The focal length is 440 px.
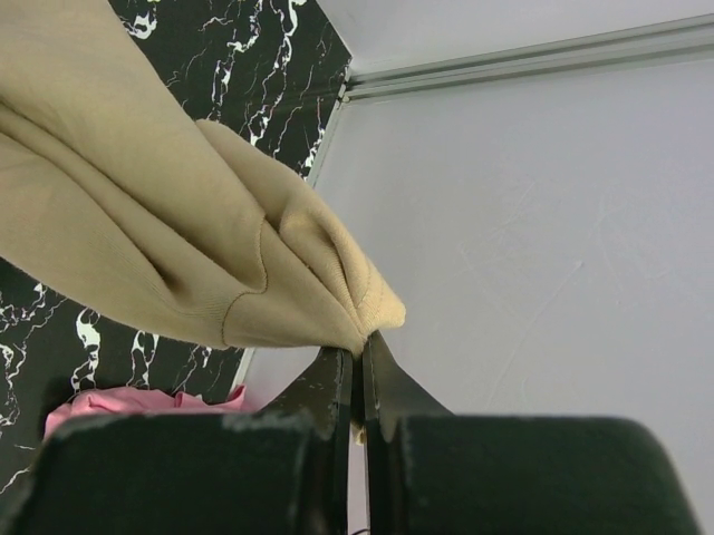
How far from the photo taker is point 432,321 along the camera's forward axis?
48.6 centimetres

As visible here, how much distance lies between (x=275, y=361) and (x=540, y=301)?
1.086ft

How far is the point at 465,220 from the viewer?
1.682 feet

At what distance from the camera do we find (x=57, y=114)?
158 millimetres

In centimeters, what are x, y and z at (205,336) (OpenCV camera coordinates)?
(-4.9, 2.0, 13.8)

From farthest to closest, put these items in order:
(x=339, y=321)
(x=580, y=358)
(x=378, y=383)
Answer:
1. (x=580, y=358)
2. (x=339, y=321)
3. (x=378, y=383)

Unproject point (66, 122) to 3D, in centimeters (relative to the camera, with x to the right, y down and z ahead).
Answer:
(-10.7, -5.5, 15.7)

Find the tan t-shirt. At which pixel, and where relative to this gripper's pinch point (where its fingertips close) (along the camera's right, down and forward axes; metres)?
[167, 223], offset (-0.066, -0.037, 0.004)

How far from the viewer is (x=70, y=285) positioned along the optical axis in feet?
0.467

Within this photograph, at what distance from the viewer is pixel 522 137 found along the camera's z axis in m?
0.514

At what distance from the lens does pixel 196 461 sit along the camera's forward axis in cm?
3.2

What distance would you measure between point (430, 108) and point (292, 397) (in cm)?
58.7

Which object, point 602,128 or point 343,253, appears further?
point 602,128

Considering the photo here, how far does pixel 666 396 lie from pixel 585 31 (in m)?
0.401

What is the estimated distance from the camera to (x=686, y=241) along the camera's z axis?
0.391 metres

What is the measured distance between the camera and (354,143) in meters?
0.650

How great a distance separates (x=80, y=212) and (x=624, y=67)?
55.3 centimetres

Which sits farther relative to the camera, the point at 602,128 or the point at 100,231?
the point at 602,128
